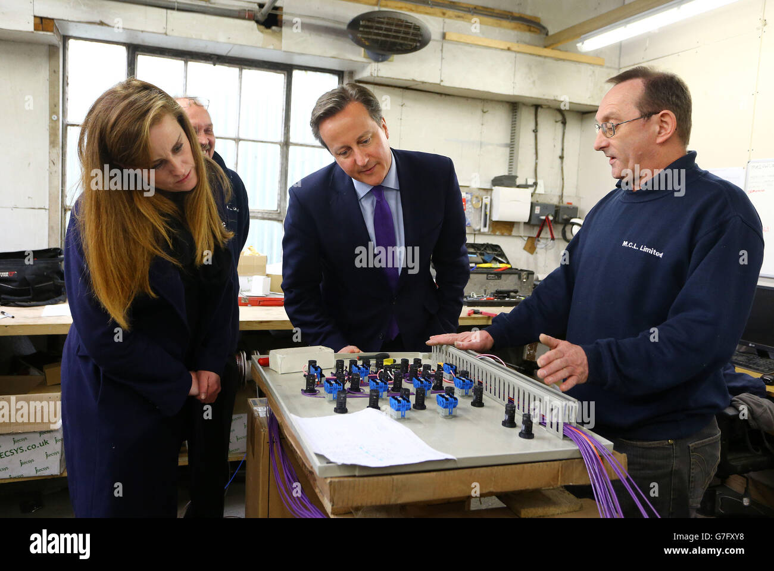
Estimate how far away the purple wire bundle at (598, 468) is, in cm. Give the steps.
Endpoints: (572, 425), (645, 518)
Real size: about 21.5 cm
Size in the image = sqrt((645 - 572)^2 + (518 - 425)^2) = 118 px
Focal length: about 580 px
Distance from the camera = focal length * real size / size in the image = 580 * 21.5 / 118 = 105.7 cm
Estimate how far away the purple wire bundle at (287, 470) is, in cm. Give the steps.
Endpoints: (268, 409), (325, 517)
Real size: about 32.1 cm
Size in the image = sqrt((325 - 268)^2 + (517 - 409)^2) = 122 px
Distance from the camera = focal length * real size / size in the image = 580 * 32.1 / 122 = 152.6 cm
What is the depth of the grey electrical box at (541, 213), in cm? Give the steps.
Endpoints: (529, 213), (555, 213)
Real size: about 21.3 cm
Size in the image = 555 - 529 = 26 px
Distance from the camera = focal length * real size / size in the image = 580 * 21.3 / 26 = 475.2 cm
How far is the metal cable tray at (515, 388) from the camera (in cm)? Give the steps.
Endpoints: (439, 346), (574, 423)
Real size: about 34.4 cm
Size in the image = sqrt((574 - 439)^2 + (423 - 346)^2) = 155 px
Distance from the camera = focal length * real size / size in the image = 580 * 34.4 / 155 = 128.7 cm
